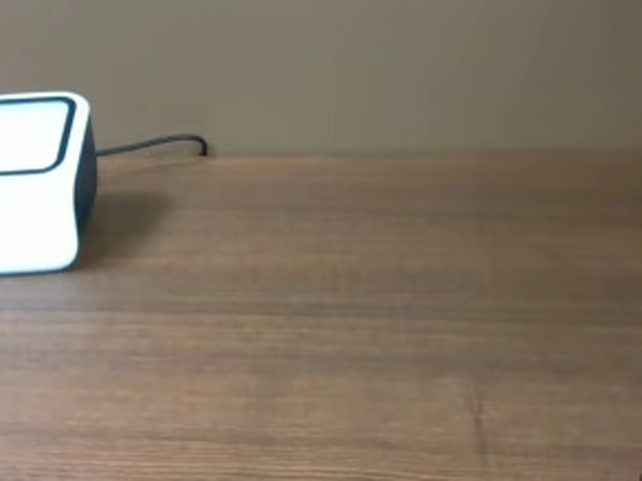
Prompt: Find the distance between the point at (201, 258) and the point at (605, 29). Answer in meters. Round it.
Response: I'd say 0.37 meters.

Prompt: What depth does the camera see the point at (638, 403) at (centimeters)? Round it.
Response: Maybe 36 centimeters.

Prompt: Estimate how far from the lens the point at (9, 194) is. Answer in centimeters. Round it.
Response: I'd say 45 centimeters.

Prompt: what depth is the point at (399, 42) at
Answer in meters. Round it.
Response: The camera is 0.58 meters from the point at (399, 42).

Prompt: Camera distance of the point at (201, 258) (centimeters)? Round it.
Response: I'd estimate 49 centimeters.

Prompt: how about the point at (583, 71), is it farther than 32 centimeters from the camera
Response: Yep.

